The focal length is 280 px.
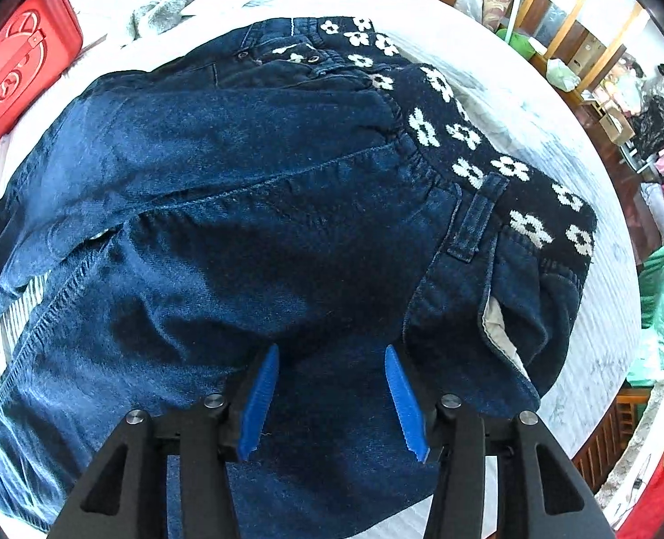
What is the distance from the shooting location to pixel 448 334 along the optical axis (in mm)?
106

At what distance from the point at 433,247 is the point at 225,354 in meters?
0.101

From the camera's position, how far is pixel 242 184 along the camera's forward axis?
106 mm

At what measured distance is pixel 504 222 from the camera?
0.379 ft

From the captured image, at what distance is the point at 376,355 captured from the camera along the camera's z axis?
111mm

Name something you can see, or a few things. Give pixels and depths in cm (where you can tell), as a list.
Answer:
- grey cloth [162,6]
- red bag [14,64]
- flowered waistband [466,152]: 12.8 cm

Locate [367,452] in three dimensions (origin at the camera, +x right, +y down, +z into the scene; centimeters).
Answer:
(1.5, 7.7, 9.7)

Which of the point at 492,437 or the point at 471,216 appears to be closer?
the point at 492,437

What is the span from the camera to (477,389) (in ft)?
0.308

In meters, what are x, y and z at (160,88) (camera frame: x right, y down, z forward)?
(-0.128, -0.138, 0.145)

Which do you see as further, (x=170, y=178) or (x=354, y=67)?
(x=354, y=67)

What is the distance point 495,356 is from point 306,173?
11.1cm

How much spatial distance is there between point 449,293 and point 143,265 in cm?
13.1

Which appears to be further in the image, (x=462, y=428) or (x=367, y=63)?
(x=367, y=63)

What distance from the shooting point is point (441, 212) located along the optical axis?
0.405ft

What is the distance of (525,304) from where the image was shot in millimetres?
99

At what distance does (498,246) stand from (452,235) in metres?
0.023

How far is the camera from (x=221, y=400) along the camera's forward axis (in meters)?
0.073
